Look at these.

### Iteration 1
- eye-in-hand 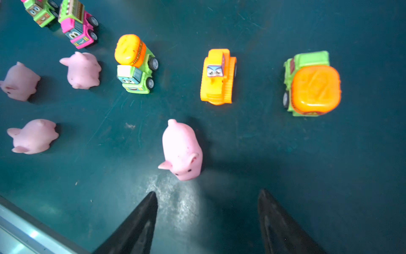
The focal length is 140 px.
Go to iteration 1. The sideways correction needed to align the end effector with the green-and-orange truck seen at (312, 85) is 7 centimetres to the right.
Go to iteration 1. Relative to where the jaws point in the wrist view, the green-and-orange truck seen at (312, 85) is 6 centimetres up.

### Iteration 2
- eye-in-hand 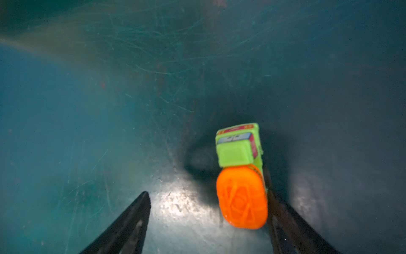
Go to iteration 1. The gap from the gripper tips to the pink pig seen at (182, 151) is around 3 centimetres.
